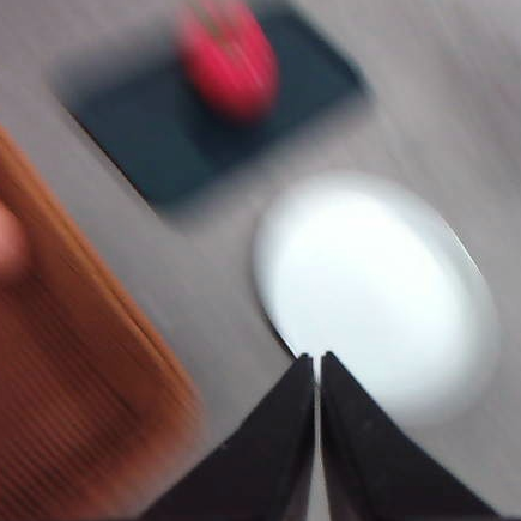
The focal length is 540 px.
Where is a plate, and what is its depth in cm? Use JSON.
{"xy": [375, 298], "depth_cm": 45.5}
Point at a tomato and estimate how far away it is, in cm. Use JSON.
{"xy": [228, 54], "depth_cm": 49.9}
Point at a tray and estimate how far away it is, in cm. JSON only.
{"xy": [165, 131], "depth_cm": 50.0}
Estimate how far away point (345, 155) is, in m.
0.533
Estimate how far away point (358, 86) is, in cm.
57.9
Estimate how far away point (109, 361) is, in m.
0.367
